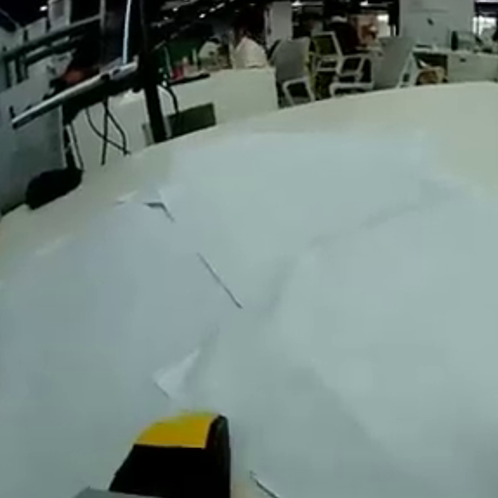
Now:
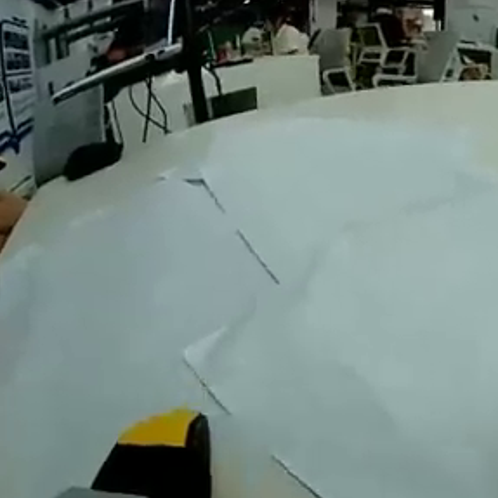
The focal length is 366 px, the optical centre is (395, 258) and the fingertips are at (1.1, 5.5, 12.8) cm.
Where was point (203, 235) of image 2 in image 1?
[166, 258]
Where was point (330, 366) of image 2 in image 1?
[302, 384]
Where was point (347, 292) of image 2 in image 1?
[314, 308]
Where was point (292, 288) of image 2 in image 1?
[259, 308]
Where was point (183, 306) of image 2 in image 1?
[150, 333]
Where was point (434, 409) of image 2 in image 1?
[408, 420]
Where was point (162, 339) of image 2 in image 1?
[131, 368]
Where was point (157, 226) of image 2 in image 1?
[118, 252]
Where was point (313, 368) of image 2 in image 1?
[285, 388]
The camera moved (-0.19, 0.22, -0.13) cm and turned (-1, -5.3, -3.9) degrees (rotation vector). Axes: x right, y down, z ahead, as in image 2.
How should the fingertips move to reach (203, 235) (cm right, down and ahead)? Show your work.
Match in image 1: (166, 258)
Lens distortion: too large to triangulate
Estimated depth: about 22.2 cm
Right of the camera: about -12.9 cm
Down from the camera: about -1.6 cm
Offset = (right, down, depth) - fingertips = (-12.9, -1.6, 22.2) - (1.1, 5.5, 12.8) = (-14.0, -7.1, 9.4) cm
Would closing now pinch that exact spot? no
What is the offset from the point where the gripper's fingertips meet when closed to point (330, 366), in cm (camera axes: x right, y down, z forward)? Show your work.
Match in image 1: (302, 384)
Lens distortion: too large to triangulate
Estimated depth: about 13.9 cm
Right of the camera: about -2.6 cm
Down from the camera: about 4.3 cm
Offset = (right, down, depth) - fingertips = (-2.6, 4.3, 13.9) - (1.1, 5.5, 12.8) = (-3.7, -1.2, 1.1) cm
Would closing now pinch that exact spot? maybe
